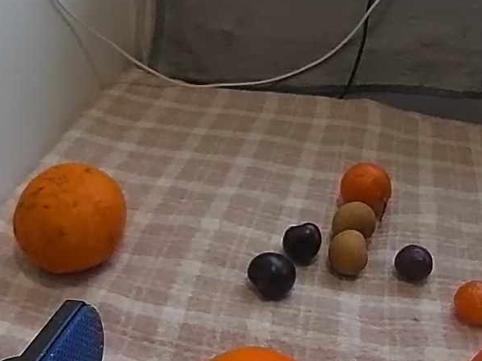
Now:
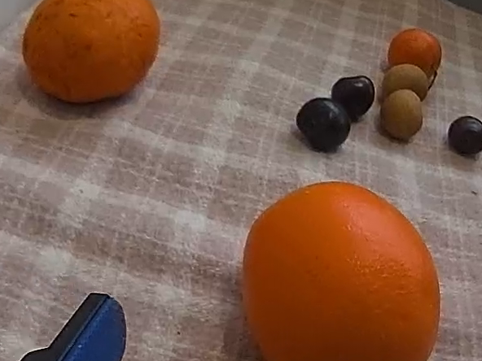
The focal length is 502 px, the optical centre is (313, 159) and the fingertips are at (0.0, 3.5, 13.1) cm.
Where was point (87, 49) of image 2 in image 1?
[60, 235]
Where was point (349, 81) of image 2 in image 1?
[297, 229]
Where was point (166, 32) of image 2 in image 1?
[138, 198]
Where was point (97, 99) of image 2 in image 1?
[79, 270]
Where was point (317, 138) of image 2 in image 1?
[265, 289]
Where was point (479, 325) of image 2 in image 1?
out of view
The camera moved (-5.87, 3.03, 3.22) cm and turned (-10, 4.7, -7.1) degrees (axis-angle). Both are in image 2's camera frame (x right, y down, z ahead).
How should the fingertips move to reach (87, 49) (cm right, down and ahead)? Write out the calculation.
Same point in image 1: (60, 235)
Lens distortion: too large to triangulate
Depth ≈ 20.8 cm
Right of the camera ≈ -10.3 cm
Down from the camera ≈ -5.0 cm
From the fingertips = (right, down, depth) − fingertips = (-10.3, -5.0, 20.8) − (0.0, 3.5, 13.1) = (-10.3, -8.5, 7.7) cm
Would closing now pinch that exact spot? no
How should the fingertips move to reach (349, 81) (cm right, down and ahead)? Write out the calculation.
Same point in image 1: (297, 229)
Lens distortion: small
Corrected for the turn = (297, 229) rotated by (10, -4.7, 7.1) degrees = (253, 136)
Shift in x = 253 − 349 = -96 px
Pixels from centre = 253 − 313 = -60 px
Depth = (focal length × move right − pixels from centre × move ahead) ÷ shift = (502 × (-5.87) − (-60) × 3.22) ÷ (-96) = (-2946.74 − (-193.2)) ÷ (-96) = -2753.54 ÷ (-96) = 28.7 cm
Right of the camera = (x − centre x) × depth ÷ focal length = (349 − 313) × 28.7 ÷ 502 = 2.1 cm
Down from the camera = (y − centre y) × depth ÷ focal length = (81 − 159) × 28.7 ÷ 502 = -4.5 cm
From the fingertips = (right, down, depth) − fingertips = (2.1, -4.5, 28.7) − (0.0, 3.5, 13.1) = (2.1, -8.0, 15.6) cm
Would closing now pinch that exact spot? no
